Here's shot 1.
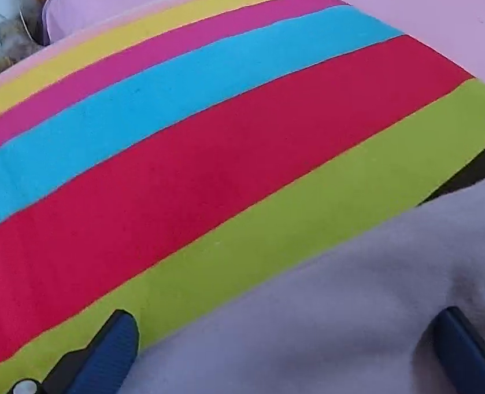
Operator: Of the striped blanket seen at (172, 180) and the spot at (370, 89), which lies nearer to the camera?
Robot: The striped blanket seen at (172, 180).
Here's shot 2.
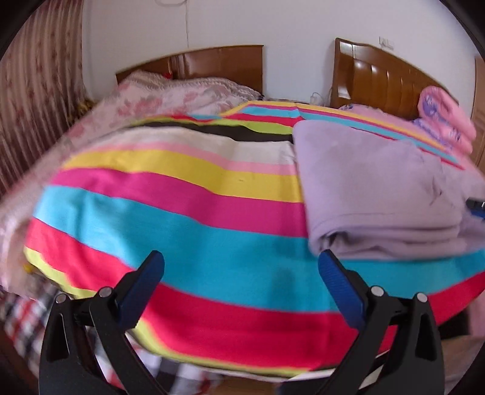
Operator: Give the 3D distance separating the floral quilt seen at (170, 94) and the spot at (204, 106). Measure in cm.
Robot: 43.4 centimeters.
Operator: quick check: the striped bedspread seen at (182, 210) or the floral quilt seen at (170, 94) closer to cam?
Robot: The striped bedspread.
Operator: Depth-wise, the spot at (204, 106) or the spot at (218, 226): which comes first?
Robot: The spot at (218, 226).
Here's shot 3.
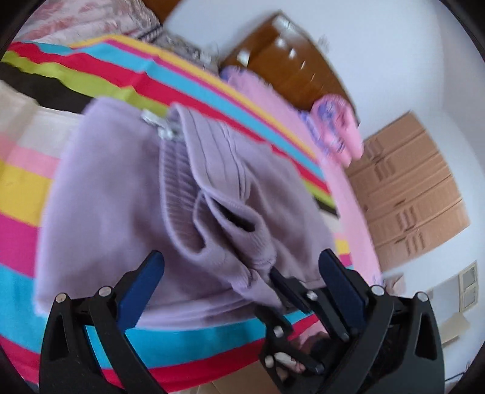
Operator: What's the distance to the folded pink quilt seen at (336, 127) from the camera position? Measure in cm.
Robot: 137.4 centimeters.
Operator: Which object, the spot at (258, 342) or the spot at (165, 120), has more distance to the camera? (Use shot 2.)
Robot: The spot at (165, 120).
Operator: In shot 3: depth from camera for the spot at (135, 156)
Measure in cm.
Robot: 15.2 centimeters.
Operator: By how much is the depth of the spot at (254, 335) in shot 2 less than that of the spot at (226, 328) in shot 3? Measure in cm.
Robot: 7.3 centimeters.
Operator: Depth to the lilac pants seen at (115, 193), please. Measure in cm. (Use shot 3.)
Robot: 12.8 centimeters.
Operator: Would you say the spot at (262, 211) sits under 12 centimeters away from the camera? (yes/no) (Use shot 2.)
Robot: No.
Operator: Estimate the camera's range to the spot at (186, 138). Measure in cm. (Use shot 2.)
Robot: 25.6 centimeters.
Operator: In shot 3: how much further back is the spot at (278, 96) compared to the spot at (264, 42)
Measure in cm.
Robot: 31.1 centimeters.
